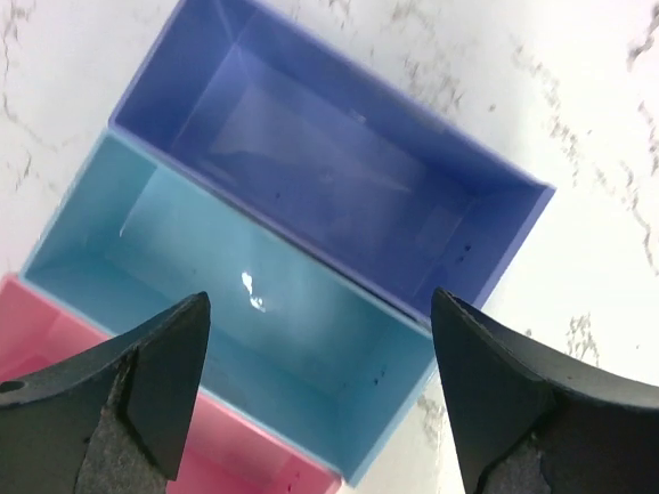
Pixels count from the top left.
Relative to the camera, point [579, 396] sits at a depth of 66 millimetres.
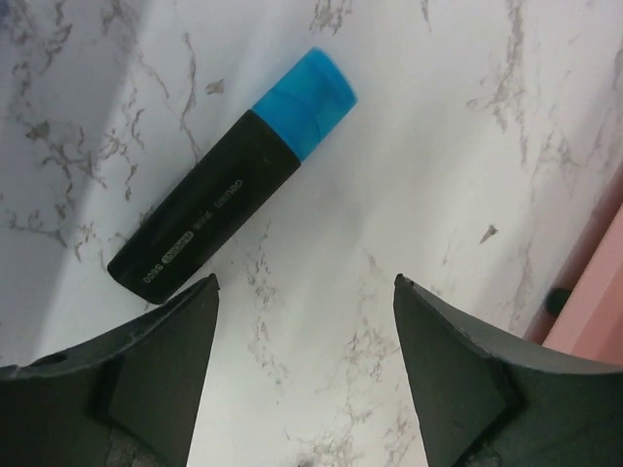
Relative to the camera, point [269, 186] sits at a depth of 132 millimetres.
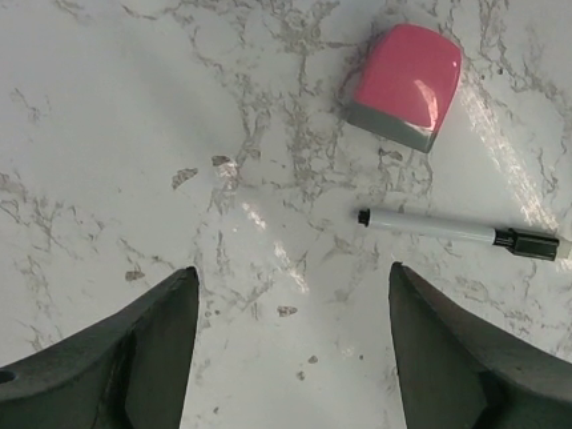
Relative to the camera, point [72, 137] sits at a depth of 269 millimetres.
